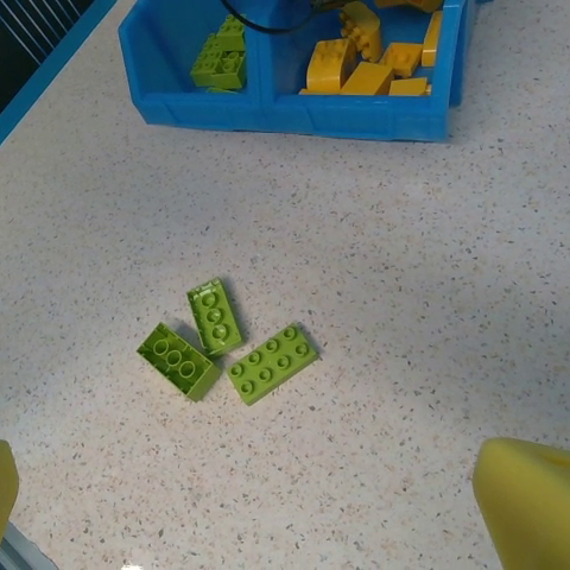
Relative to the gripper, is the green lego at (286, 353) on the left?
no
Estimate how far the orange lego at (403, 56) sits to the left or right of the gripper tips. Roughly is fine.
right 6 inches
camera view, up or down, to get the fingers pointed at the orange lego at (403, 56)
up
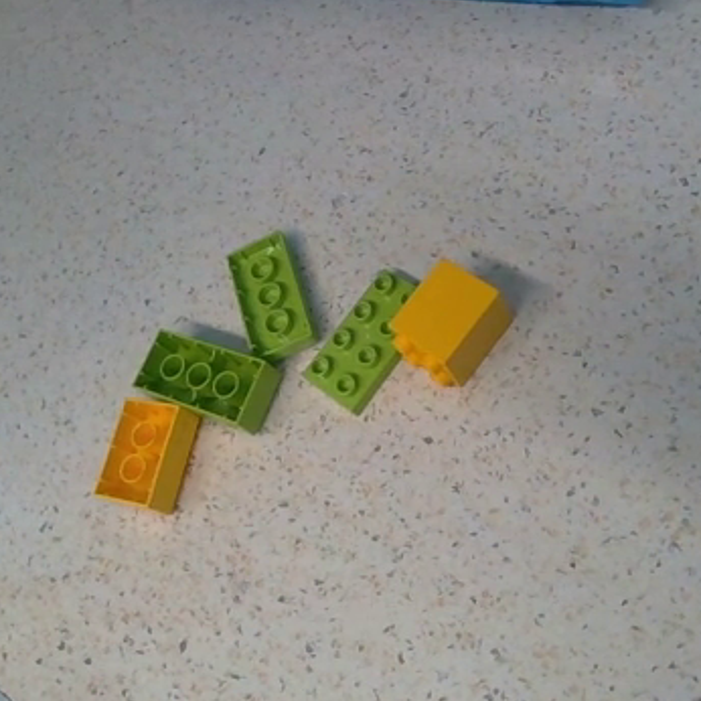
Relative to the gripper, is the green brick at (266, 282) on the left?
yes
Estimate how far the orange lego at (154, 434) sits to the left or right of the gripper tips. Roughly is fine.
left 4 inches
